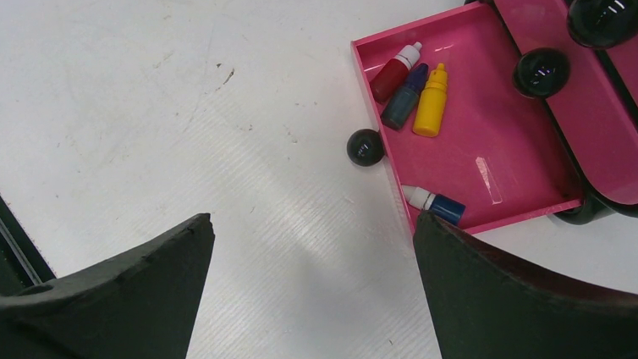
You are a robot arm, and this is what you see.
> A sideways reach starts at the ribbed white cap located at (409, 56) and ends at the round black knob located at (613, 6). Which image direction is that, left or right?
right
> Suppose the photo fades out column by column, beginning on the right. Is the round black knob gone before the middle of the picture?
yes
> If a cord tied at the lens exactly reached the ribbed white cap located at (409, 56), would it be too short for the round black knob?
no
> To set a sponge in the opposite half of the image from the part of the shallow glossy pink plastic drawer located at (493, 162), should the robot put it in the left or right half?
left
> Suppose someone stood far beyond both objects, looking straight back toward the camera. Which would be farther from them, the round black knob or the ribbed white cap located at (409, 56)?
the round black knob
